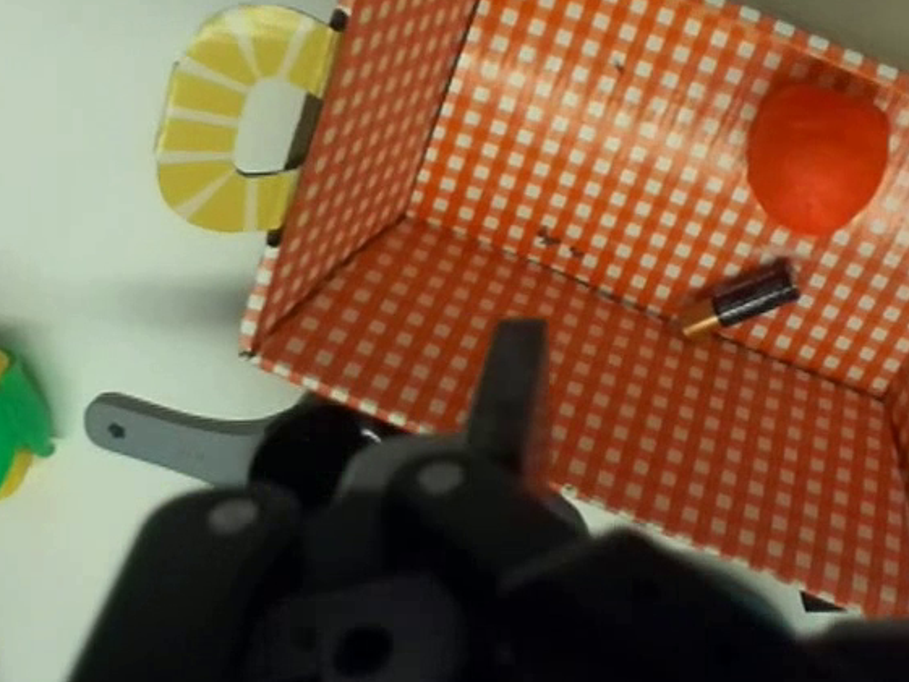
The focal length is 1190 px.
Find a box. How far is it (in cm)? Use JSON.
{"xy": [710, 443], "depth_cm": 44.3}
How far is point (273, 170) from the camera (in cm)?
37.4
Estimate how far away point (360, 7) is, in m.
0.35
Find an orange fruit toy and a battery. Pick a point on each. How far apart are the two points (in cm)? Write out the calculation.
Orange fruit toy: at (819, 161), depth ≈ 40.3 cm
Battery: at (749, 295), depth ≈ 46.4 cm
Difference in the image plane ≈ 5.3 cm
Depth difference = 46.4 - 40.3 = 6.1 cm
Total distance = sqrt(difference in the image plane^2 + depth difference^2) = sqrt(5.3^2 + 6.1^2) = 8.1 cm
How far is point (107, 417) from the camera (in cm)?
46.6
